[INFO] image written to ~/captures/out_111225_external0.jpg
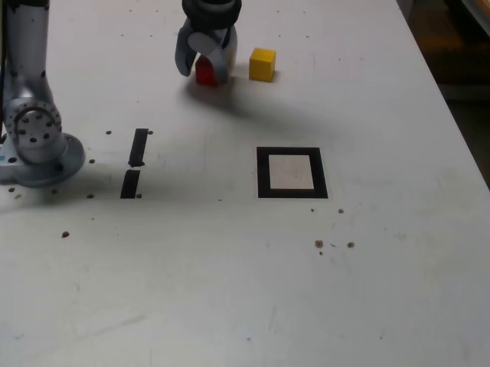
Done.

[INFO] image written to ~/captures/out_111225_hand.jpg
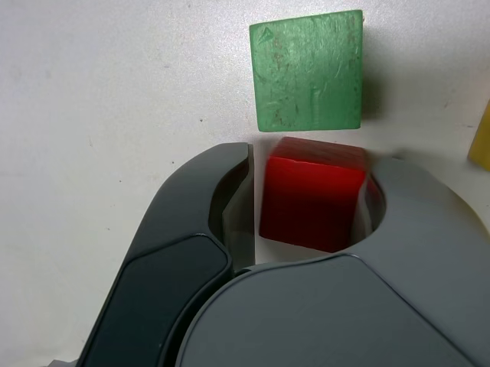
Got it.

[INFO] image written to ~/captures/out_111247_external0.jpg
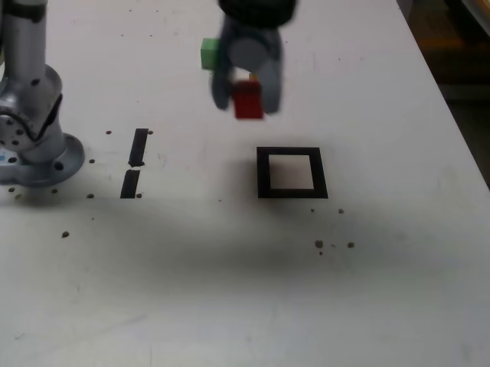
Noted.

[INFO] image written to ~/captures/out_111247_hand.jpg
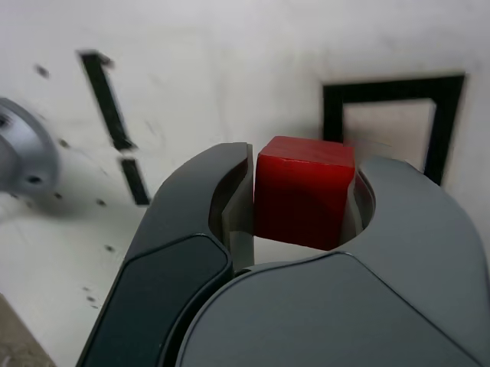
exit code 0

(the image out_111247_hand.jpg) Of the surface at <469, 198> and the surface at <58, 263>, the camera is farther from the surface at <58, 263>.
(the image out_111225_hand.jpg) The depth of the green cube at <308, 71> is 0.106 m.
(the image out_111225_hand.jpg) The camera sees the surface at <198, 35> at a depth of 0.147 m.
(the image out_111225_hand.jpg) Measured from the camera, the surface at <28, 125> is 0.201 m away.
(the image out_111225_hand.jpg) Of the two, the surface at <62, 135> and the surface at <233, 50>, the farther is the surface at <62, 135>.
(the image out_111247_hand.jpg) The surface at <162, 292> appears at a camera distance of 0.064 m.
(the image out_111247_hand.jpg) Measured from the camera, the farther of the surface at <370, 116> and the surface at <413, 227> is the surface at <370, 116>.
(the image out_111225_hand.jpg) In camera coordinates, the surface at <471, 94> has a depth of 0.123 m.
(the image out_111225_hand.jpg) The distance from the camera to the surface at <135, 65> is 0.163 m.
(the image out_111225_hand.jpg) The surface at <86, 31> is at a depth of 0.164 m.
